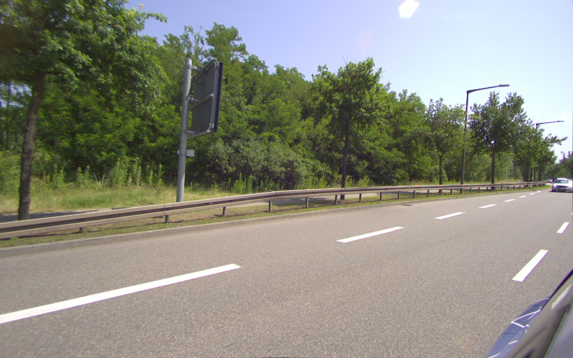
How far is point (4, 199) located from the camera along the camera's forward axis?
11.5 meters

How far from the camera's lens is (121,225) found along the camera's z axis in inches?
301

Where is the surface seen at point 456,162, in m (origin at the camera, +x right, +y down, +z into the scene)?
(24.43, -1.79, 41.66)

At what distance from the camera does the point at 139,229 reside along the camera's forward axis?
7.27 meters

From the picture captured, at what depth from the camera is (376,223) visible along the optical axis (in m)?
9.51

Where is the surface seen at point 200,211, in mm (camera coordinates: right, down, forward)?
(-2783, 1183, 10105)

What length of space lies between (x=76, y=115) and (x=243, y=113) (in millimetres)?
10043

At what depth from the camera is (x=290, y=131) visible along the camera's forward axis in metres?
22.4

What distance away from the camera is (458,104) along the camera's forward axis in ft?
71.3

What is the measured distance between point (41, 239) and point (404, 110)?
1133 inches

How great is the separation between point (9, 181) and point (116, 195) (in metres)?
4.61

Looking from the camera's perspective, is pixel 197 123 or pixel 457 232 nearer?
pixel 457 232

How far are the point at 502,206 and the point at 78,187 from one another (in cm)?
2059

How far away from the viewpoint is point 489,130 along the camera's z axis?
29.4 meters

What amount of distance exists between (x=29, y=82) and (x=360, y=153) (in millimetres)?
22709

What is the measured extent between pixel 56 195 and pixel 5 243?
20.5 ft

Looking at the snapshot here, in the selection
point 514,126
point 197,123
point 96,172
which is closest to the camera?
point 197,123

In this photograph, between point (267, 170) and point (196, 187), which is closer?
point (196, 187)

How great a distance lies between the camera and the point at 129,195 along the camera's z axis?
12.9 m

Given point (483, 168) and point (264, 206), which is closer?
point (264, 206)

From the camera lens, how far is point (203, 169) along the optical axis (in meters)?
18.8

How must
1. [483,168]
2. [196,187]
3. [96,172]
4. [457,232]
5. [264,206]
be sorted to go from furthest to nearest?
[483,168] > [196,187] > [96,172] > [264,206] > [457,232]

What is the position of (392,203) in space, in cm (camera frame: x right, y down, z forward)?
(564, 136, 1523)
